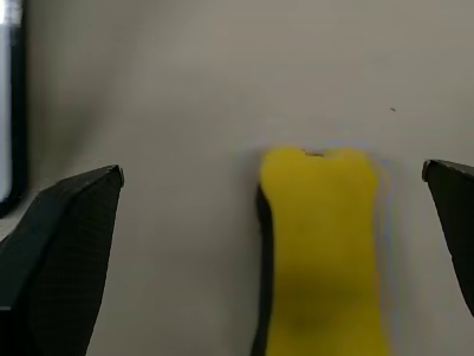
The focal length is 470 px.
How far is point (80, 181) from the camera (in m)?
0.09
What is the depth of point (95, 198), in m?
0.09
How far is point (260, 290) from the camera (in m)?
0.15
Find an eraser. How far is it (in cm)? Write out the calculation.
Pixel: (323, 273)
Opposite edges: (260, 276), (380, 278)
Size in pixels = sqrt((380 - 260)^2 + (278 - 276)^2) = 120 px
True size: about 3.6 cm
Depth = focal length * true size / size in pixels = 470 * 3.6 / 120 = 14.1 cm
